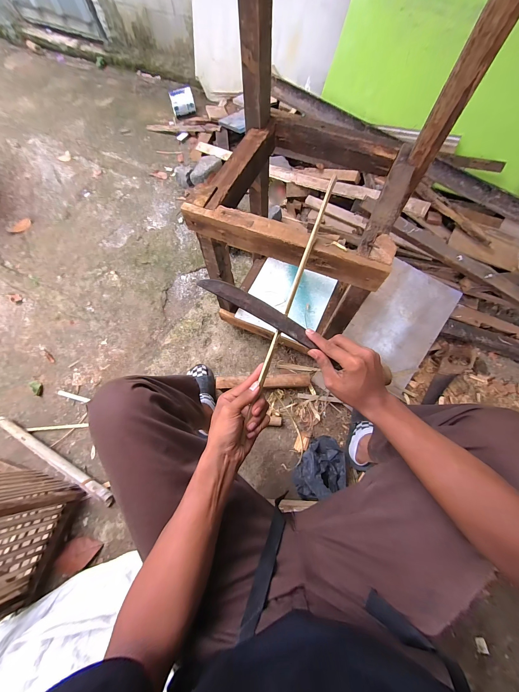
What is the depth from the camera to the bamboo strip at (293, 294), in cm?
40.8
